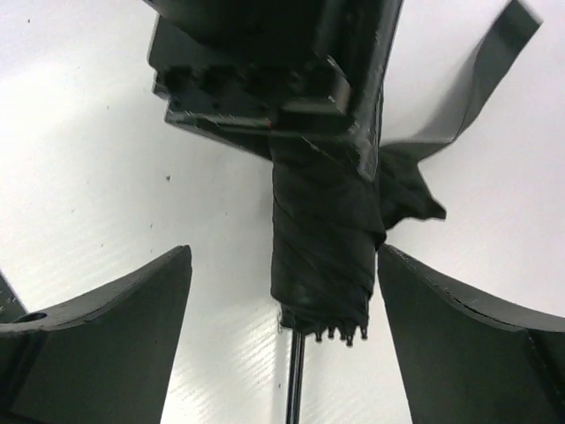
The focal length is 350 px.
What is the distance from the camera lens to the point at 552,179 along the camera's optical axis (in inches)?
11.05

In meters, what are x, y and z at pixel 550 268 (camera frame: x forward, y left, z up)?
(0.276, -0.221, -0.046)

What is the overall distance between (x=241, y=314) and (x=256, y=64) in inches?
6.42

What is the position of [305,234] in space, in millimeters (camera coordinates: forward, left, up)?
(165, -10, -10)

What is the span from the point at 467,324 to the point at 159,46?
137mm

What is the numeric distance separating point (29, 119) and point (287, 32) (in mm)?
184

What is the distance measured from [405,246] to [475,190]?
0.252 feet

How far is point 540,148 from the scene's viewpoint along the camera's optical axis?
0.917ft

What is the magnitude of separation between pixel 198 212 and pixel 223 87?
0.115 meters

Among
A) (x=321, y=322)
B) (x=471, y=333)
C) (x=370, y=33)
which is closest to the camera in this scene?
(x=471, y=333)

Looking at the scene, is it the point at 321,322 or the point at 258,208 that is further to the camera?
the point at 258,208

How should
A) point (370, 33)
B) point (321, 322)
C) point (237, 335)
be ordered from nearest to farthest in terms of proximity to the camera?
point (370, 33) → point (321, 322) → point (237, 335)

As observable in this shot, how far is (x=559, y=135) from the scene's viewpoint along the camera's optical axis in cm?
28.3

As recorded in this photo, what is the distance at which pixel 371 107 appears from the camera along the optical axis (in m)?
0.111

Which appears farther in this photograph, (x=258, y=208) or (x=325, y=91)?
(x=258, y=208)

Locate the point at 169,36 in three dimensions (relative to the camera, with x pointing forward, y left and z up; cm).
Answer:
(12.5, 4.2, 6.6)

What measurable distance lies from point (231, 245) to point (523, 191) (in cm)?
24.0

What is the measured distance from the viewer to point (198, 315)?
219mm

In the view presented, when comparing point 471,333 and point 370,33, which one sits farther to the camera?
point 370,33

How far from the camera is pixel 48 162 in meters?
0.205

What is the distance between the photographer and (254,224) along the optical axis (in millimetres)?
229

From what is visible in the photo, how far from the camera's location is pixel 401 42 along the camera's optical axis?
25.8 cm

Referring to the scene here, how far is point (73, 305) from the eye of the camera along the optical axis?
0.089 metres
